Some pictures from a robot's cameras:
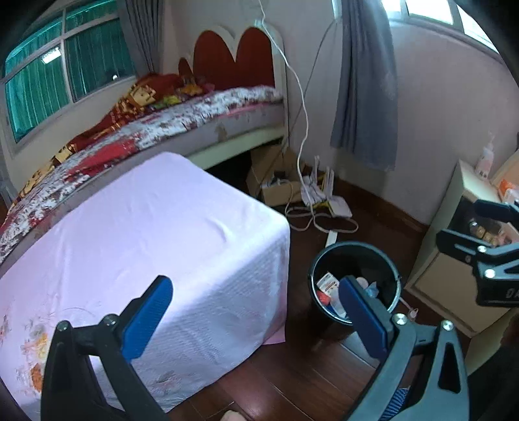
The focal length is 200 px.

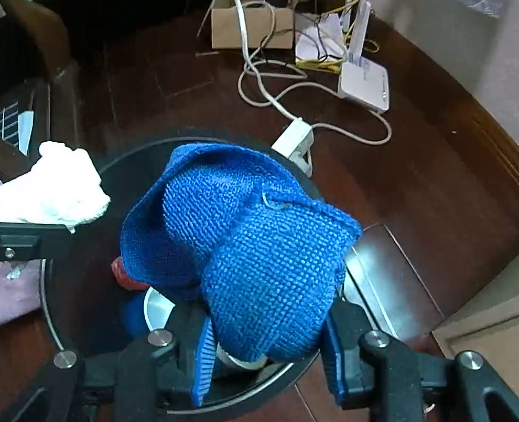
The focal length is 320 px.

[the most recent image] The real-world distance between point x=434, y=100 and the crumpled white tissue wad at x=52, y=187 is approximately 73.8 centimetres.
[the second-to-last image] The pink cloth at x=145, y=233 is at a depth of 32.2 centimetres.
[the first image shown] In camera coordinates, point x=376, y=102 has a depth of 50.3 centimetres.
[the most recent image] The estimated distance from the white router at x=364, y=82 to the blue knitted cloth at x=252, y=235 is 62.9 centimetres.
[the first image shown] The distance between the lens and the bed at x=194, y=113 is 71.5 centimetres.
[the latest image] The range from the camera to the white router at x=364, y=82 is 60.9 centimetres.
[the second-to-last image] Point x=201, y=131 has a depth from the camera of 73.6 centimetres.
